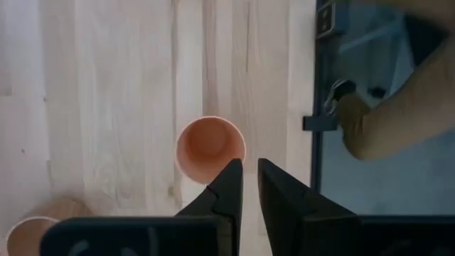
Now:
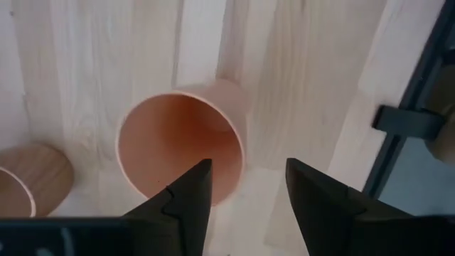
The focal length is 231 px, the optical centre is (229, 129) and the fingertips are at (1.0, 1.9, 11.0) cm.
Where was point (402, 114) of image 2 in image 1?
[315, 118]
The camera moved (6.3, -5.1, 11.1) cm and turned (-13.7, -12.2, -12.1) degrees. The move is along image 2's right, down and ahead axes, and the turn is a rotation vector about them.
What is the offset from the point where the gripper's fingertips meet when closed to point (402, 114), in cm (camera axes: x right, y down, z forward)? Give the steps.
Match in image 1: (315, 118)
Lens distortion: small
Corrected for the turn = (315, 118) rotated by (13.7, 12.2, 12.1) degrees = (388, 84)
Parallax in y = 84 - 114 = -30 px
Pixels from centre = 84 - 129 = -45 px
Depth = (focal length * move down - pixels from centre * move ahead) / parallax = (231 * (-5.1) - (-45) * 11.1) / (-30) = (-1178.1 - (-499.5)) / (-30) = -678.6 / (-30) = 22.6 cm
Right of the camera: about 17.1 cm
Down from the camera: about -1.6 cm
Offset = (right, down, depth) - fingertips = (17.1, -1.6, 22.6) - (1.0, 1.9, 11.0) = (16.1, -3.5, 11.6) cm
Is that point where the fingertips would close? no
